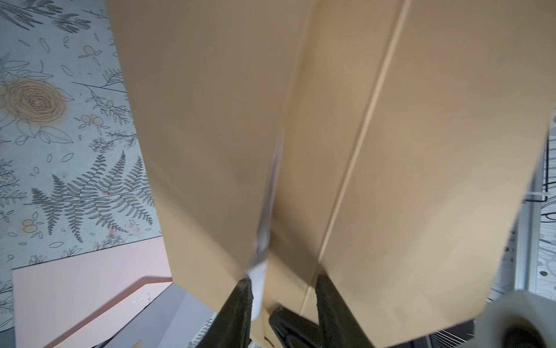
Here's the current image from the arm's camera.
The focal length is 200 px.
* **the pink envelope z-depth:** 23.3 cm
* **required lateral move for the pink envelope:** left
